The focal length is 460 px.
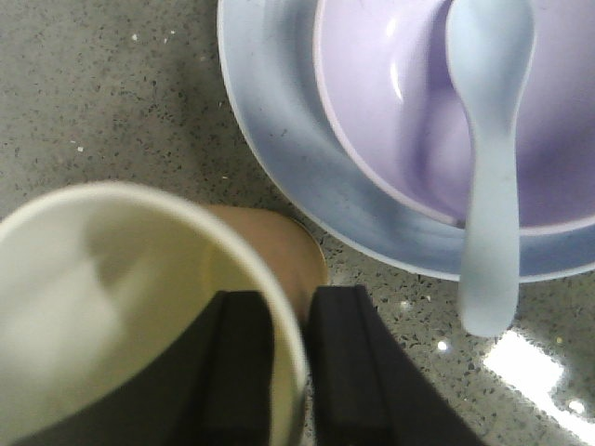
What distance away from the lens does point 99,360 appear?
0.143 meters

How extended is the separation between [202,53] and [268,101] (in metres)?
0.057

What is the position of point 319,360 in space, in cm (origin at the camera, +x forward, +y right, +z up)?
(8.9, 0.7, -3.0)

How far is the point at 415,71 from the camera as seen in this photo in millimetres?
211

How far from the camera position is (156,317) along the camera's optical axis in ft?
0.503

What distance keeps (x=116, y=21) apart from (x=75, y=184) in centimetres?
9.5

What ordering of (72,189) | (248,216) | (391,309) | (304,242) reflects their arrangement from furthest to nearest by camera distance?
(391,309) > (304,242) > (248,216) > (72,189)

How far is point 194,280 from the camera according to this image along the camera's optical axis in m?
0.160

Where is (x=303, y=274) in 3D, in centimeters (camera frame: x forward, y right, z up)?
(16.8, 0.7, -2.6)

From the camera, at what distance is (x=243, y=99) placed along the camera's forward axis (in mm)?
216

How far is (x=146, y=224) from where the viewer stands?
0.124 metres

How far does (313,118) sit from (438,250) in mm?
84

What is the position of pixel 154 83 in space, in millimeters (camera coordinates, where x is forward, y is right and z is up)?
(255, -72, 68)

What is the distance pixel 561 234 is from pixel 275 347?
153 millimetres

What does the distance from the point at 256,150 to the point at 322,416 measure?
0.148m

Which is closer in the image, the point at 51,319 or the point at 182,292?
the point at 51,319

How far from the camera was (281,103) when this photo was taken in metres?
0.221

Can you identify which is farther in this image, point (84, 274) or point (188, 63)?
point (188, 63)

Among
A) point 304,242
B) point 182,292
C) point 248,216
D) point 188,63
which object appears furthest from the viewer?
point 188,63

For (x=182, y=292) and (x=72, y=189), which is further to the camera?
(x=182, y=292)

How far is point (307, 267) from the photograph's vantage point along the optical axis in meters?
0.178

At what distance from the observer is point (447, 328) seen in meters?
0.222

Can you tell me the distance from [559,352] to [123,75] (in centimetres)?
26.2
